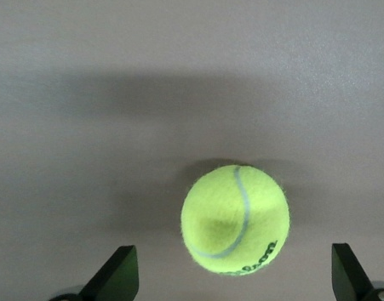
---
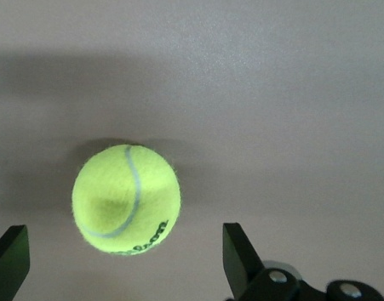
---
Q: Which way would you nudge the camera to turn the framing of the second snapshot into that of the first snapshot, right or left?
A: left
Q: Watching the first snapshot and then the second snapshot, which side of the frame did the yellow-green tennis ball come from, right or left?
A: right
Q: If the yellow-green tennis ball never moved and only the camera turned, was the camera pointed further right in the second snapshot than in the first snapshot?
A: yes
